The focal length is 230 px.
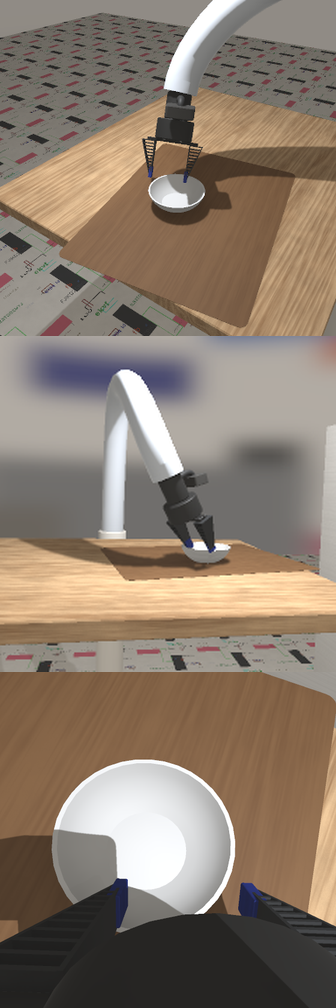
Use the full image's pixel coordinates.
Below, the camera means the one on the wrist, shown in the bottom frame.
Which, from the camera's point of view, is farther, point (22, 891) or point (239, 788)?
point (239, 788)

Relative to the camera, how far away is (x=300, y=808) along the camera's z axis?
0.650 feet

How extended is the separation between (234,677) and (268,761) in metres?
0.102

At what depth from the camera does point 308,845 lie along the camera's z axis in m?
0.189

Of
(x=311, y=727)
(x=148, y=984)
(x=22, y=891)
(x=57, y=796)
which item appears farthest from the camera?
(x=311, y=727)

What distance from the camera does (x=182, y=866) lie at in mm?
171

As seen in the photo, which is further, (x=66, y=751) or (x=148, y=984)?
(x=66, y=751)

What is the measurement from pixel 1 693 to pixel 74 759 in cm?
9.6

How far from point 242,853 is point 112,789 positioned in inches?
4.42

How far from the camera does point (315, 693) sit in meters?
0.238

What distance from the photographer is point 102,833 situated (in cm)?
17.0

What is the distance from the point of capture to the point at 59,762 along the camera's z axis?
0.190m

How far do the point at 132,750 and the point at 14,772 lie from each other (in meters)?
0.098

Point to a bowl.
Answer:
(145,840)

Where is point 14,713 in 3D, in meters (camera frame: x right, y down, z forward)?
(-0.135, -0.111, 0.200)

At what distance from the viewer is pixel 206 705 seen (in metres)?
0.221

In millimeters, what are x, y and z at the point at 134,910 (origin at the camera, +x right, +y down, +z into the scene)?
(-22, 46, 148)

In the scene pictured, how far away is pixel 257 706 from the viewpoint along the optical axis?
22.6 cm
